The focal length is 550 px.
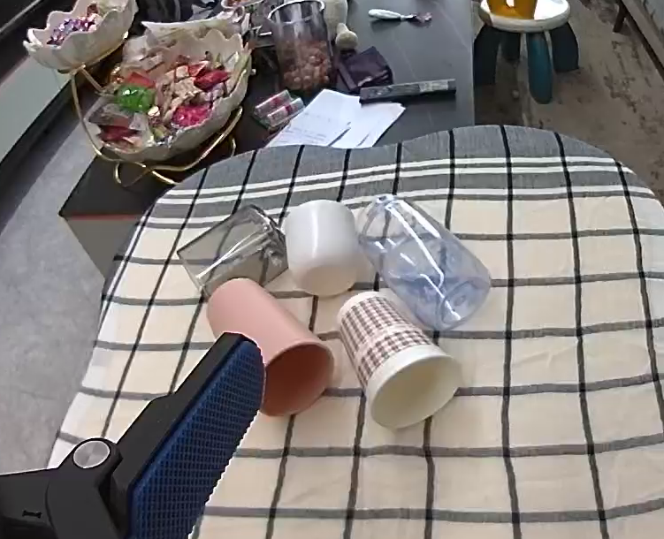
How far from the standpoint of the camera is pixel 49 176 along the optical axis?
1784mm

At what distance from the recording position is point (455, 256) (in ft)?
1.405

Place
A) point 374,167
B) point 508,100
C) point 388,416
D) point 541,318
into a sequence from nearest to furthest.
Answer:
point 388,416 → point 541,318 → point 374,167 → point 508,100

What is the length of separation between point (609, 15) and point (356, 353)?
1.924 metres

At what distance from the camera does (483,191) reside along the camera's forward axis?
0.547 metres

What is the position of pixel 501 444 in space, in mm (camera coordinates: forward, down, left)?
(379, 133, -118)

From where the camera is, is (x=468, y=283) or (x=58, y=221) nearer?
(x=468, y=283)

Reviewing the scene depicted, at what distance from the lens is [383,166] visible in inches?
23.85

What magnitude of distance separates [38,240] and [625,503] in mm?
1696

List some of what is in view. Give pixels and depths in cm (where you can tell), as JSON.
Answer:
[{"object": "clear bluish cup", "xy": [425, 264]}, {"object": "checked cloth", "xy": [483, 503], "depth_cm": 35.5}, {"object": "pink cup", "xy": [275, 353], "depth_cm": 39.3}, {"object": "smoky glass cup", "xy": [235, 249]}, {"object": "plaid paper cup", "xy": [394, 357], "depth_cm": 37.4}, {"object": "white cup", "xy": [324, 245], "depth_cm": 47.5}]

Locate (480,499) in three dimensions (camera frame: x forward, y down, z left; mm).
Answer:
(357, 168, -95)

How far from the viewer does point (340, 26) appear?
1014 millimetres

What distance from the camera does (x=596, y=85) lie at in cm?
142.2

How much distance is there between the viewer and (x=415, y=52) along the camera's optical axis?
0.952 m

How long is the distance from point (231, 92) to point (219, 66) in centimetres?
10.0

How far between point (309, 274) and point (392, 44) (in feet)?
2.251

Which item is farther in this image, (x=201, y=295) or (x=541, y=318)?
(x=201, y=295)

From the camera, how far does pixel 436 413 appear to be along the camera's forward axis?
16.15 inches
